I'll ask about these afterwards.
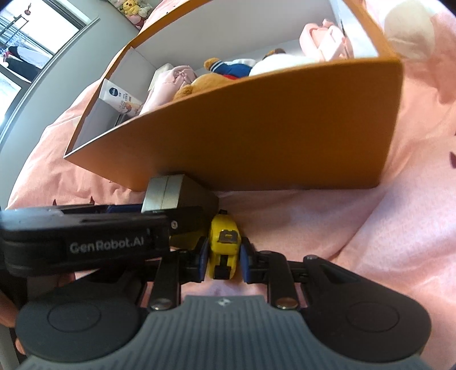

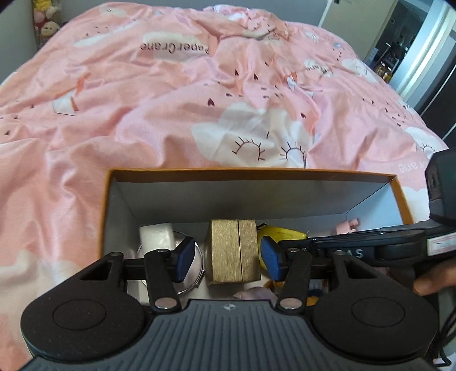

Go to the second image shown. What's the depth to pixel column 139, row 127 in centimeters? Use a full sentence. In camera coordinates, pixel column 139, row 127 has a depth of 24.6 centimeters.
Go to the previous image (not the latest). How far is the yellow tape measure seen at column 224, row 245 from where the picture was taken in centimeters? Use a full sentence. The estimated depth of the yellow tape measure seen at column 224, row 245 from the camera is 12.0 centimeters.
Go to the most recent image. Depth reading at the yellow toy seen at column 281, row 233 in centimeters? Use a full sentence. The distance from the camera to the yellow toy seen at column 281, row 233 is 23.3 centimeters.
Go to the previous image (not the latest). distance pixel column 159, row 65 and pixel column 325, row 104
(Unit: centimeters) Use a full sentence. The distance of pixel column 159, row 65 from pixel column 325, row 104 is about 33.6 centimeters.
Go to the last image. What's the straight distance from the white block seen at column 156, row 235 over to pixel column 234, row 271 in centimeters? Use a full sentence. Measured point to point, the white block seen at column 156, row 235 and pixel column 234, row 271 are 7.9 centimeters apart.
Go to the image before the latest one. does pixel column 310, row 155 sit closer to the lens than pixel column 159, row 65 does Yep.
